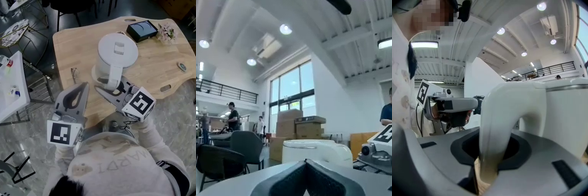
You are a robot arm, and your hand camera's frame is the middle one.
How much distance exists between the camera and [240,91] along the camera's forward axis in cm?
554.5

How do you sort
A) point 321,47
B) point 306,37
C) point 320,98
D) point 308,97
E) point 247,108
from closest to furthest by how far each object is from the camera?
point 306,37
point 321,47
point 320,98
point 308,97
point 247,108

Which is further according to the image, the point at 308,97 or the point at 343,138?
the point at 308,97

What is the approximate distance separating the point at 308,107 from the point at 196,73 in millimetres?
7895

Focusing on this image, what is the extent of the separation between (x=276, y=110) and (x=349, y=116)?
11.984 feet

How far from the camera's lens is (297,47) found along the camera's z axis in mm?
4685

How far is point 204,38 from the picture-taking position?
3974mm

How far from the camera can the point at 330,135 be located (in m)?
2.922

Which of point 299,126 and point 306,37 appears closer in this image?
point 306,37

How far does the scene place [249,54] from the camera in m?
5.642

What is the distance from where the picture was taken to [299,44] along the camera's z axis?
4661mm

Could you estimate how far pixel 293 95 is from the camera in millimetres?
5102

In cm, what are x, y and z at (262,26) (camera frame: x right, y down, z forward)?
(-137.4, -341.7, 406.9)

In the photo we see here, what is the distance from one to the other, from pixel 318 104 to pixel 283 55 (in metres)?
3.195

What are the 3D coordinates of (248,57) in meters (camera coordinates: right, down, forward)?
(-2.856, -2.702, 5.833)

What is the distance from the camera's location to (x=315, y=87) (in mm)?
4190

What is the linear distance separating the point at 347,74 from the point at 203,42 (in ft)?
20.027

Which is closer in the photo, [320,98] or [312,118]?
[312,118]

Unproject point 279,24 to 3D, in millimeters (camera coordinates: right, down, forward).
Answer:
(-607, -3380, 4067)

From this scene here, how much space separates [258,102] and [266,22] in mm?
4453

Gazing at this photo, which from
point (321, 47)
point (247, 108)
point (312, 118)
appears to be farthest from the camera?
point (247, 108)

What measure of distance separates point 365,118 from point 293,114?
7.543 feet

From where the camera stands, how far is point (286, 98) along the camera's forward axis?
5.245 m
